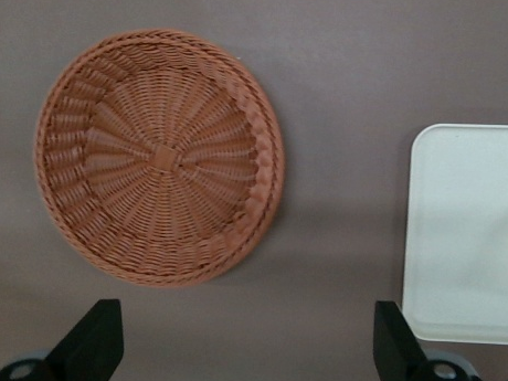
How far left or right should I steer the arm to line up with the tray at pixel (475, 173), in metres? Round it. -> Roughly 0.24 m right.
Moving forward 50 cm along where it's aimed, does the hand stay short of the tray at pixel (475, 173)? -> no
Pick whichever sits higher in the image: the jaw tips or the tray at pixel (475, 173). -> In the image, the tray at pixel (475, 173) appears higher than the jaw tips.
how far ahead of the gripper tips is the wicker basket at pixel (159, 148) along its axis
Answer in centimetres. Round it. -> Around 36 cm forward.
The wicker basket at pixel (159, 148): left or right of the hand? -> Left!
